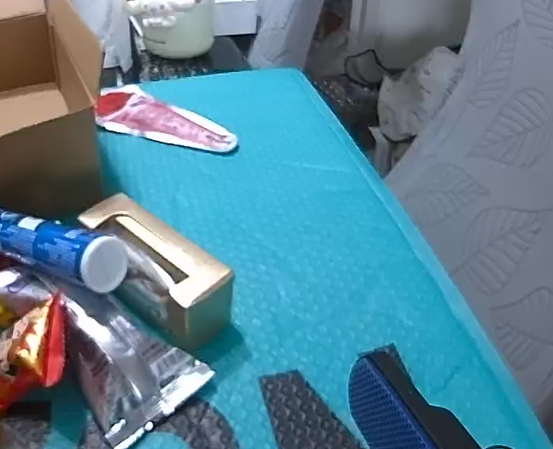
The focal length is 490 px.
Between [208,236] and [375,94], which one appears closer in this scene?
[208,236]

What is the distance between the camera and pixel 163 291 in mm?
253

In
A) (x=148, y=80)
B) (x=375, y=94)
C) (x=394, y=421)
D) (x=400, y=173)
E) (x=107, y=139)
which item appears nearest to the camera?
(x=394, y=421)

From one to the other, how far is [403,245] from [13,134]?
27.5cm

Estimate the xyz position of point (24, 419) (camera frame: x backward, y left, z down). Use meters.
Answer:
(-0.216, 0.125, 0.105)

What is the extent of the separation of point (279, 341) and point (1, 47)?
41.2 centimetres

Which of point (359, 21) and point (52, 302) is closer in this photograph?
point (52, 302)

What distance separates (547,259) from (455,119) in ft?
0.756

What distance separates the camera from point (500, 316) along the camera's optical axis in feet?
1.730

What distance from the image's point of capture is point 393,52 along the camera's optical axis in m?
2.058

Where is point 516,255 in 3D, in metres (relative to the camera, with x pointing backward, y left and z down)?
(-0.527, -0.286, 0.037)

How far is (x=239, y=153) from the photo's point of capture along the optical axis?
0.418 meters

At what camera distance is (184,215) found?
1.166ft

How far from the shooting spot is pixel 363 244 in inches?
13.57

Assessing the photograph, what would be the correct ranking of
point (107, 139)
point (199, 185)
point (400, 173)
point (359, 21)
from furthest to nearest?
point (359, 21) → point (400, 173) → point (107, 139) → point (199, 185)

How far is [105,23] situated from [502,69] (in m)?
0.503

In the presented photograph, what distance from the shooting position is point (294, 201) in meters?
0.376

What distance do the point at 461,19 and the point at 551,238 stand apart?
1895mm

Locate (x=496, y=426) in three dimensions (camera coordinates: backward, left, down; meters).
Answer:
(-0.240, -0.130, 0.109)

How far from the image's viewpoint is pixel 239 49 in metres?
0.713

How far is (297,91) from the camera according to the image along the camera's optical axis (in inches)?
19.54

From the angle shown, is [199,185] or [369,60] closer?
[199,185]

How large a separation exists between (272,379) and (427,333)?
10.1 centimetres
